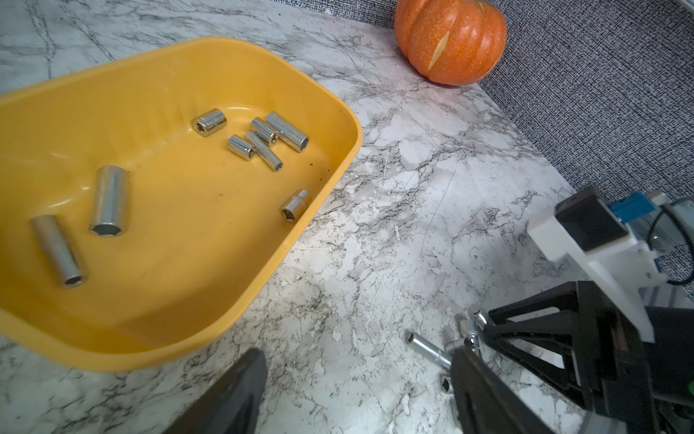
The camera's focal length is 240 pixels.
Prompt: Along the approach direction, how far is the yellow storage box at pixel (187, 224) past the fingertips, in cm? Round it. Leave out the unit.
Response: 10

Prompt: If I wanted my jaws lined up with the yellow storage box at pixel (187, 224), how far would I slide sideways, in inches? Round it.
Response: left: 5

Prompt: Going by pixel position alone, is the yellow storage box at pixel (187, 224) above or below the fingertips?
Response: above

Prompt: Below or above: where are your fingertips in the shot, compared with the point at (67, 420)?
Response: above

